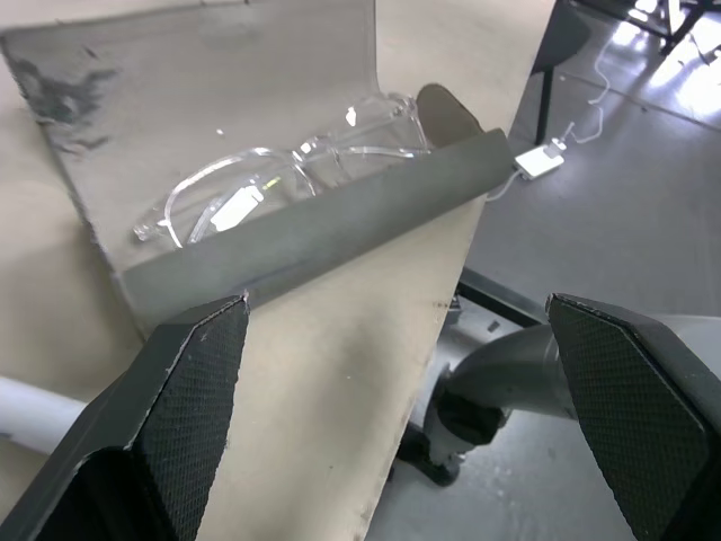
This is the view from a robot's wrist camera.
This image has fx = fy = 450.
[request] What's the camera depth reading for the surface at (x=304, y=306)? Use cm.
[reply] Roughly 15.3 cm from the viewpoint.
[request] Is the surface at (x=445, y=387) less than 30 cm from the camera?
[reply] no
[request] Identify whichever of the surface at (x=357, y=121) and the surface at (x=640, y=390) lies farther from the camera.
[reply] The surface at (x=357, y=121) is the more distant one.
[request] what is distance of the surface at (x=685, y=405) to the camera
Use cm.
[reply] Depth: 6.1 cm.
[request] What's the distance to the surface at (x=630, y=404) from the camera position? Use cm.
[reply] About 7.2 cm from the camera.
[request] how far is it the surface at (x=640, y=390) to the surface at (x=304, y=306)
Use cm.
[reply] It comes to 10.5 cm.
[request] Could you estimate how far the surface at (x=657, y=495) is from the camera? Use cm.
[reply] The camera is 6.5 cm from the surface at (x=657, y=495).
